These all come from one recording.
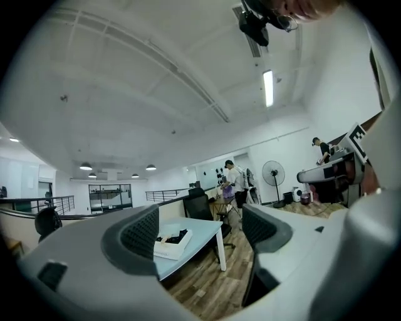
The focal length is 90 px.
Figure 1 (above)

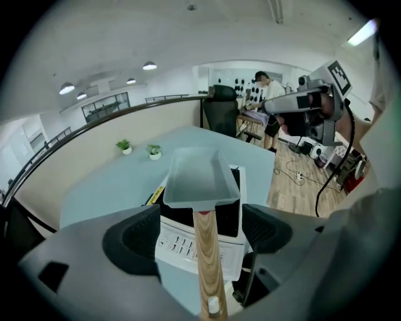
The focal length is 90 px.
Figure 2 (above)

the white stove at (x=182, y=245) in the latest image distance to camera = 0.14 m
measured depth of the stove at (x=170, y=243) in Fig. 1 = 0.52 m
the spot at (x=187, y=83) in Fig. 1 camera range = 1.79 m
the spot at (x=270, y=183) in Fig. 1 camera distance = 2.45 m
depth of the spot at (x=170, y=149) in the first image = 5.24 m
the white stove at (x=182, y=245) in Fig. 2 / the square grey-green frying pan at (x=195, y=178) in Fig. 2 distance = 0.16 m
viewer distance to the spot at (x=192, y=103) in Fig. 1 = 2.68 m
